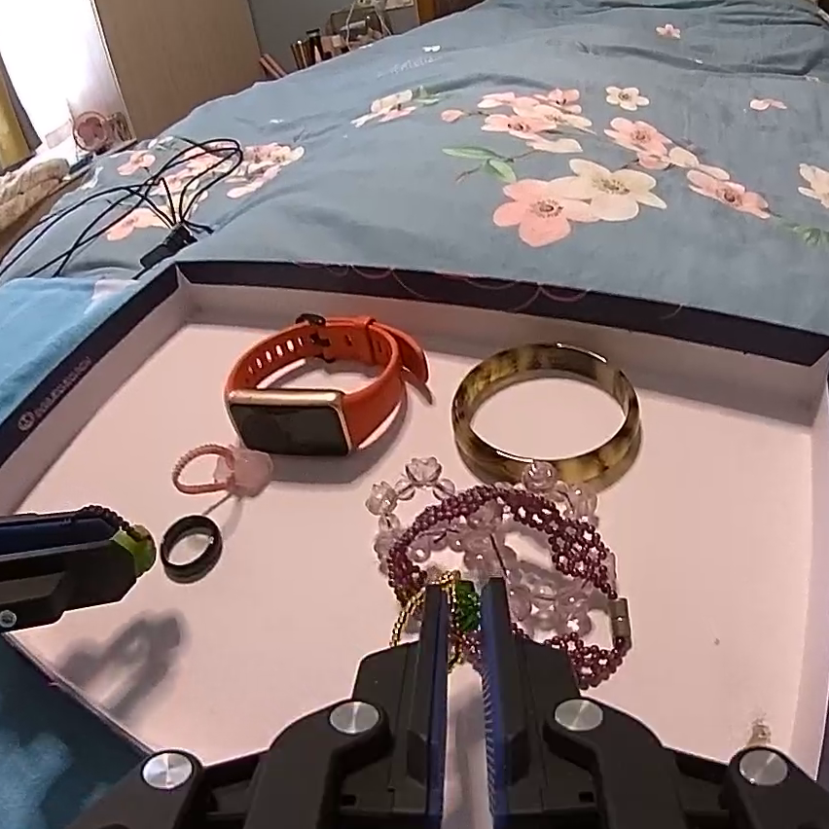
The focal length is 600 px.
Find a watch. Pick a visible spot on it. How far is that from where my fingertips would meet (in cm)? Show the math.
Where the fingertips would meet: at (463, 621), depth ~ 12.9 cm
Watch: at (279, 420), depth ~ 19.1 cm
Ahead = object depth - fingertip depth = 19.1 - 12.9 = 6.2 cm
Right of the fingertips ~ -6.0 cm
Down from the fingertips ~ -4.8 cm
Distance = sqrt(ahead**2 + right**2 + down**2) = sqrt(6.2**2 + (-6.0)**2 + (-4.8)**2) = 9.9 cm
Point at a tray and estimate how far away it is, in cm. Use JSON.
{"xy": [734, 526], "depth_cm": 16.2}
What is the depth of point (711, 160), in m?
0.57
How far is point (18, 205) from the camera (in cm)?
154.3
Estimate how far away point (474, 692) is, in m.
0.14
